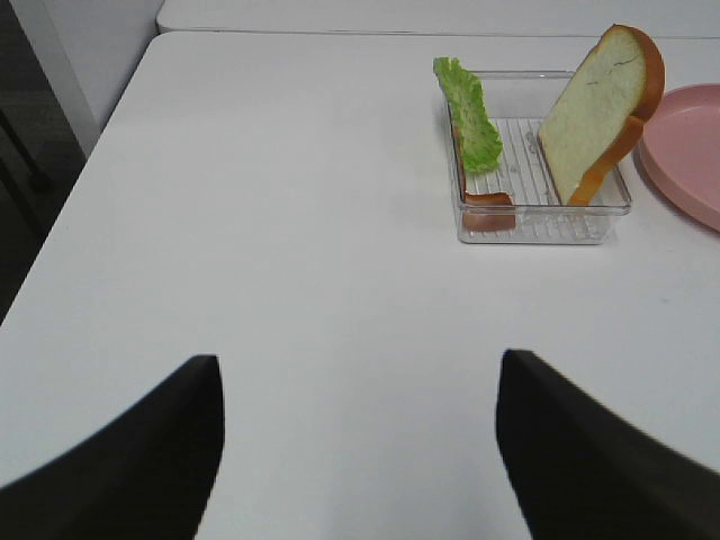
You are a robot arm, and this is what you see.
Which one is less deep in the scene, the spot at [291, 422] or the spot at [74, 209]? Answer: The spot at [291, 422] is closer.
Which is closer: the spot at [408, 379], the spot at [239, 219]? Answer: Closer: the spot at [408, 379]
How much is the distance from the spot at [74, 209] to the spot at [352, 332]? Answer: About 278 millimetres, straight-line.
How far is the spot at [56, 520] from where the picture was taken? Answer: Maybe 62 millimetres.
Please identify which of the spot at [352, 332] and the spot at [718, 95] is nearest the camera. Answer: The spot at [352, 332] is closer to the camera.
